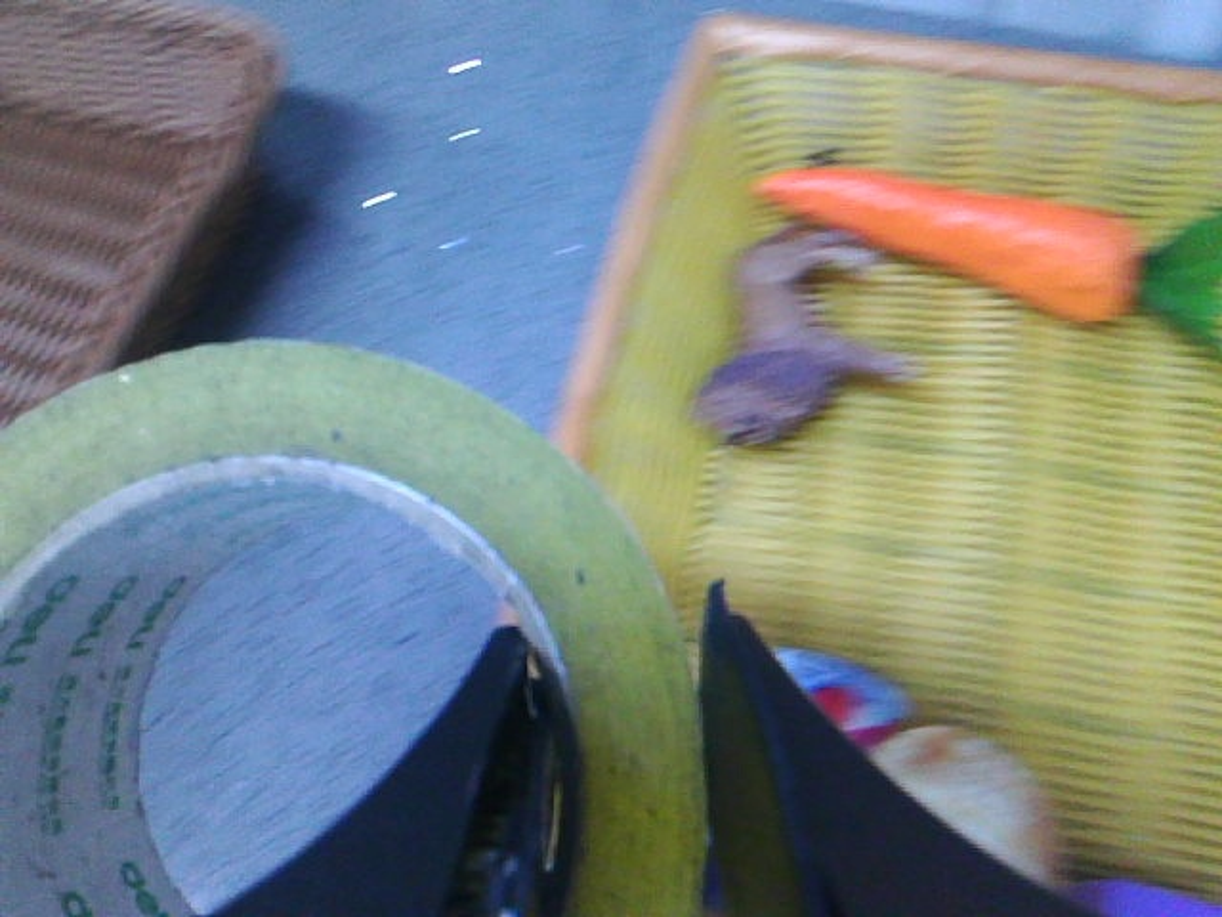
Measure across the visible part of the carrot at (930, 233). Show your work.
Actual size ≈ 13.9 cm
Endpoints: (774, 202), (1139, 276)
Size in pixels = √((1139 − 774)² + (276 − 202)²) = 372 px
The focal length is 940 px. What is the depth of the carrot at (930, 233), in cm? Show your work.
Depth = focal length × actual size / size in pixels = 940 × 13.9 / 372 = 35.1 cm
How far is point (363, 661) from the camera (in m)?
0.344
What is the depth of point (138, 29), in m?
0.412
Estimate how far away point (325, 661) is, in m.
0.345
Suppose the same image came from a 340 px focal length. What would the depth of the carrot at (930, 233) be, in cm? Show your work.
Depth = focal length × actual size / size in pixels = 340 × 13.9 / 372 = 12.7 cm
